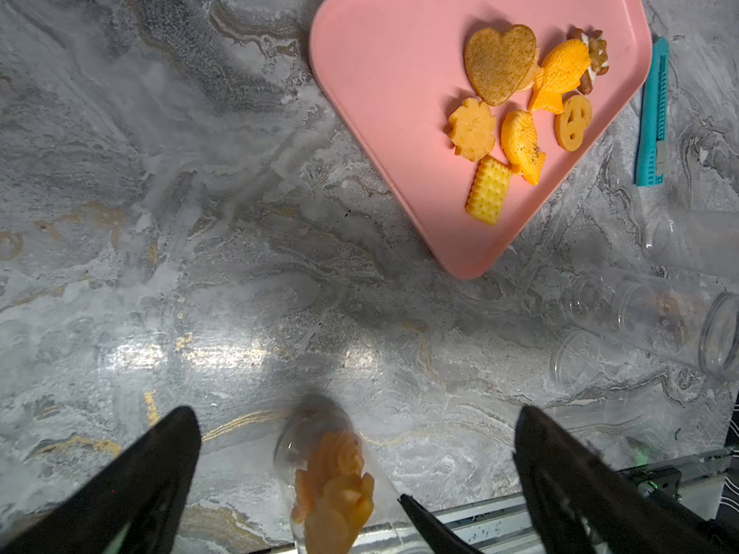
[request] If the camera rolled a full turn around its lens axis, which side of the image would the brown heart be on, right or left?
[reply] right
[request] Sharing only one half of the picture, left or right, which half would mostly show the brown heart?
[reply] right
